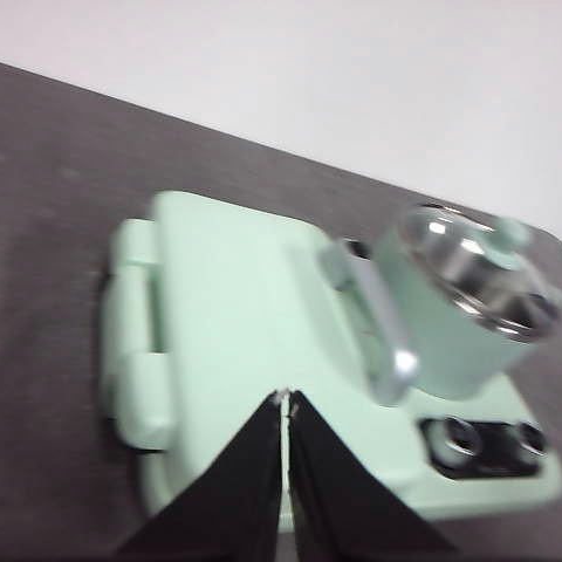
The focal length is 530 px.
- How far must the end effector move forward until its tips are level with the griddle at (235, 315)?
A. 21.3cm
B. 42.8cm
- A. 21.3cm
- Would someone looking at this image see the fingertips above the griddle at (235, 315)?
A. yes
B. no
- B. no
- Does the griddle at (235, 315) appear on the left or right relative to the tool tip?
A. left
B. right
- A. left
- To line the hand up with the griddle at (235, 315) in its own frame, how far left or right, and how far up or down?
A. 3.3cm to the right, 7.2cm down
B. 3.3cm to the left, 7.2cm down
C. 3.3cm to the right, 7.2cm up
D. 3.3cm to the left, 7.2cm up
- B. 3.3cm to the left, 7.2cm down
